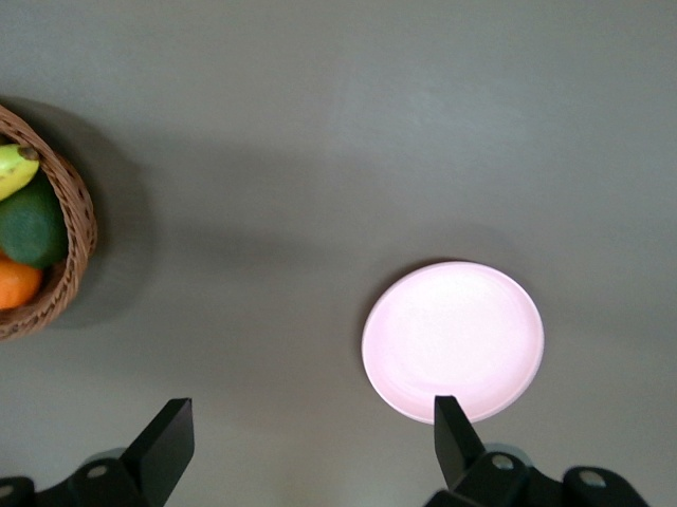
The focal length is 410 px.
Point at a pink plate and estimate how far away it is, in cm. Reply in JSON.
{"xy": [455, 330], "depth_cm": 46.1}
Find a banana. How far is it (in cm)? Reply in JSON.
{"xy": [19, 161], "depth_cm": 33.2}
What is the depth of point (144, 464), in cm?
11.4
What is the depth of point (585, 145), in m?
0.409
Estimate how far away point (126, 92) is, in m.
0.405
